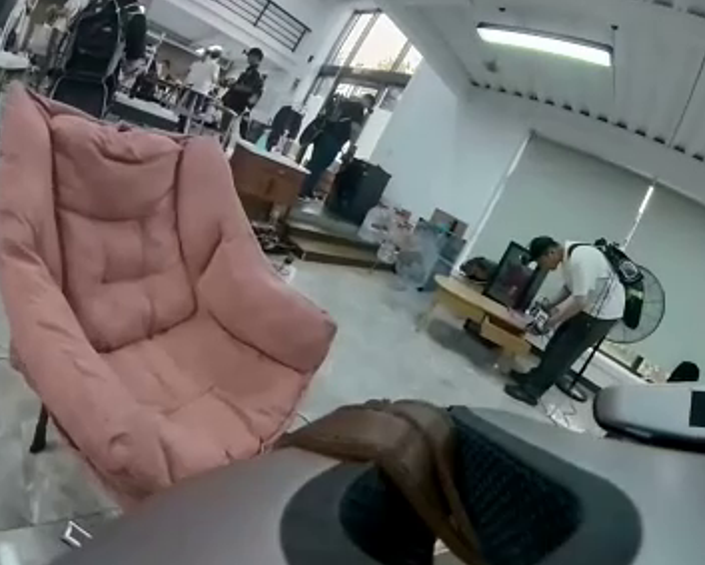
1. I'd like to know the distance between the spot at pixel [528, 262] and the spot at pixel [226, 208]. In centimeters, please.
That's roughly 251.7 cm.
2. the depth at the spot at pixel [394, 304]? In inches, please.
109.0 in or so.
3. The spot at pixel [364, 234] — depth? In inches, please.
Its depth is about 150.0 in.
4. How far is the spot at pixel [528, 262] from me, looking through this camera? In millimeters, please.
Depth: 2437 mm.
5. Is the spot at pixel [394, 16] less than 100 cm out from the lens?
no
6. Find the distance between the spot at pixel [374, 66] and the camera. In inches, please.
That's 179.9 in.
